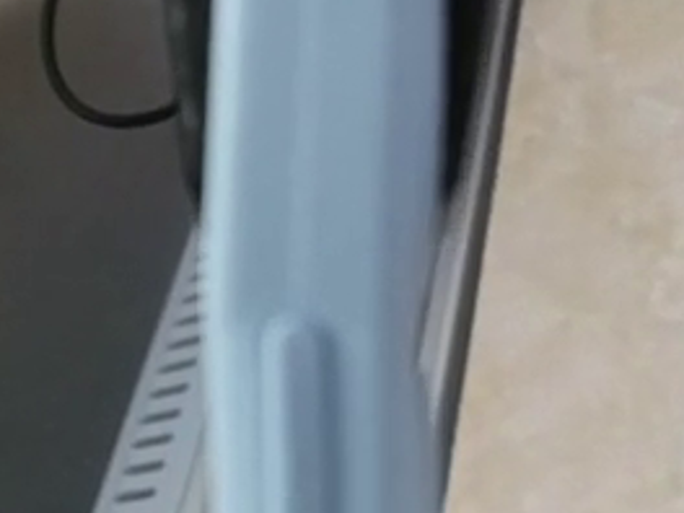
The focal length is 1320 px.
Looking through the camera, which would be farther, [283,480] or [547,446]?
[547,446]

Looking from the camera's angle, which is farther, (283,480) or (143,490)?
(143,490)

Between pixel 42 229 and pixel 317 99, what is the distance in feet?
1.761

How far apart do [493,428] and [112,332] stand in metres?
0.188

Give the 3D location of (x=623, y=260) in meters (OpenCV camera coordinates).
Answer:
(0.083, 0.001, 0.387)

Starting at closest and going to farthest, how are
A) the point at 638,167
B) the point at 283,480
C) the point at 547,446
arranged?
the point at 283,480
the point at 547,446
the point at 638,167

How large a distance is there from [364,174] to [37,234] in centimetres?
54.0

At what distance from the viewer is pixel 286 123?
71 mm

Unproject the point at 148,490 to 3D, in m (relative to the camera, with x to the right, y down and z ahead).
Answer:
(-0.064, 0.077, 0.430)

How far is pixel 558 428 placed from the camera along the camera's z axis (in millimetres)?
358

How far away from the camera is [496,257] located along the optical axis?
0.418 meters

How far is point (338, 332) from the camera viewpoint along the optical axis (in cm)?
7.0

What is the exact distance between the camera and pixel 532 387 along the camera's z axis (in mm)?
373

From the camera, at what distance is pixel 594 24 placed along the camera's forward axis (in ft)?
1.550

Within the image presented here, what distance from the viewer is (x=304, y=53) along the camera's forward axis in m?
0.072

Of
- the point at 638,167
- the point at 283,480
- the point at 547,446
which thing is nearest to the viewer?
the point at 283,480

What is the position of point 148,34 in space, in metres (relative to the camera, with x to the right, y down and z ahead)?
(-0.098, -0.113, 0.668)

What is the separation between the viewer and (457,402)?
1.265 feet

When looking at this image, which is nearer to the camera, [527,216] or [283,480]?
[283,480]

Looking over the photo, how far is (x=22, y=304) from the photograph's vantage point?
0.555m

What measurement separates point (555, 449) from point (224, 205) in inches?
11.62
